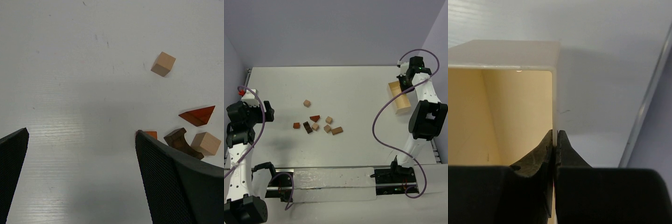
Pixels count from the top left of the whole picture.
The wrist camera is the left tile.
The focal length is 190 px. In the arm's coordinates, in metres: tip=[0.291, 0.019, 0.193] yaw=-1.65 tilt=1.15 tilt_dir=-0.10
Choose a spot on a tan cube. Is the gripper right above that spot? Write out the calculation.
Tan cube: pixel (163, 63)
Where the gripper would land: (79, 149)
Error right in the picture ≈ 0.154 m
Error up in the picture ≈ 0.158 m
Picture right, in the arm's axes = (cos(yaw), sin(yaw)) = (cos(-1.65), sin(-1.65)) = (-0.079, -0.997)
Picture up, in the arm's axes = (-sin(yaw), cos(yaw)) = (0.997, -0.079)
Move = error right × picture right + error up × picture up = 0.154 × (-0.079, -0.997) + 0.158 × (0.997, -0.079) = (0.145, -0.166) m
New position = tip + move = (0.291, 0.019) + (0.145, -0.166) = (0.436, -0.147) m
Length of the move = √(0.145² + (-0.166)²) = 0.220 m
Lined up (within 0.02 m)? 0.220 ≥ 0.02, so no
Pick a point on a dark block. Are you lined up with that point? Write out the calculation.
Dark block: pixel (182, 140)
Where the gripper would land: (79, 149)
Error right in the picture ≈ 0.185 m
Error up in the picture ≈ 0.017 m
Picture right, in the arm's axes = (cos(yaw), sin(yaw)) = (cos(-1.65), sin(-1.65)) = (-0.079, -0.997)
Picture up, in the arm's axes = (-sin(yaw), cos(yaw)) = (0.997, -0.079)
Move = error right × picture right + error up × picture up = 0.185 × (-0.079, -0.997) + 0.017 × (0.997, -0.079) = (0.002, -0.186) m
New position = tip + move = (0.291, 0.019) + (0.002, -0.186) = (0.293, -0.167) m
Length of the move = √(0.002² + (-0.186)²) = 0.186 m
Lined up (within 0.02 m)? 0.186 ≥ 0.02, so no
